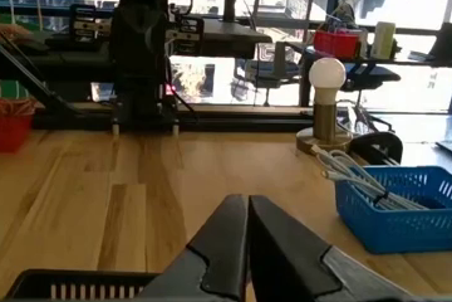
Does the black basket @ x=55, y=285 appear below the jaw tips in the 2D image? Yes.
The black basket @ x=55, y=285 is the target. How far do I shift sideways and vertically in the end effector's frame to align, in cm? You'd move 12.2 cm left and 14.1 cm down.
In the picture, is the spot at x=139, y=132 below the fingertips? No.
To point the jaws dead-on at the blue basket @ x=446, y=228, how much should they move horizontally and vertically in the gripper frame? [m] The gripper should go 0.235 m right and 0.180 m down.
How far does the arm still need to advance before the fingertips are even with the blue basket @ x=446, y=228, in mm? Roughly 270 mm.
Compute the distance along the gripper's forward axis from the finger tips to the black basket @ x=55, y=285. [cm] Something like 13.6 cm.
